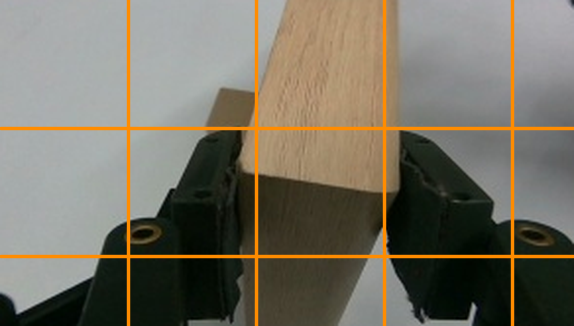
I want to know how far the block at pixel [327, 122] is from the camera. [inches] roughly 3.2 inches
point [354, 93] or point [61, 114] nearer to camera point [354, 93]
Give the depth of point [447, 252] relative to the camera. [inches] roughly 2.8 inches
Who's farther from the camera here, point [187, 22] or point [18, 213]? point [187, 22]
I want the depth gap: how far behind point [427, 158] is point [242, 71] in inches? roughly 7.7 inches
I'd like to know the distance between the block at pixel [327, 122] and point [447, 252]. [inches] roughly 1.2 inches
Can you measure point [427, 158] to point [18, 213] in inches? roughly 8.2 inches
